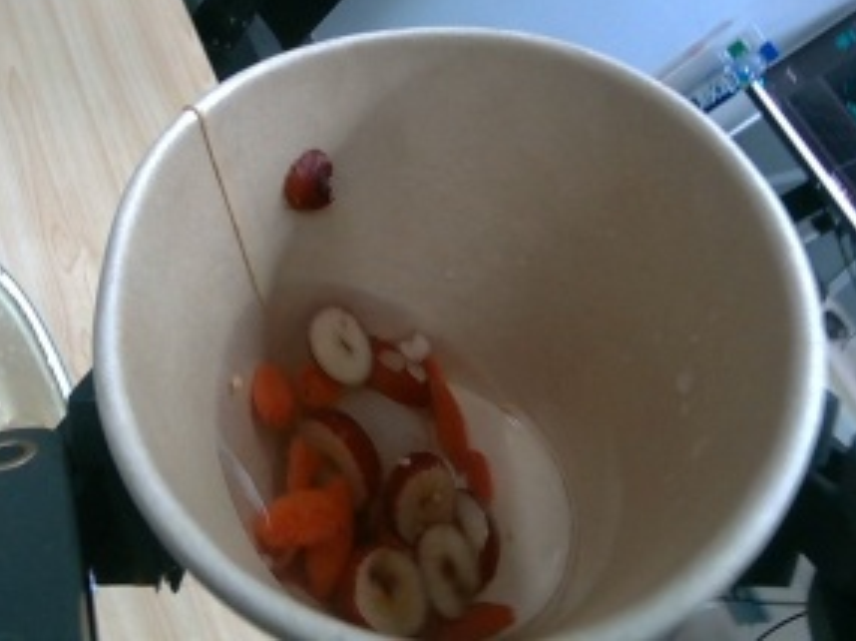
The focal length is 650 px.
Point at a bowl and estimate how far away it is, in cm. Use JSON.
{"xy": [552, 229], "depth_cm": 11.6}
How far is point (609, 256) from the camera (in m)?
0.10
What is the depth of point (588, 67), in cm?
9.1
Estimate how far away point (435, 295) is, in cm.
14.4
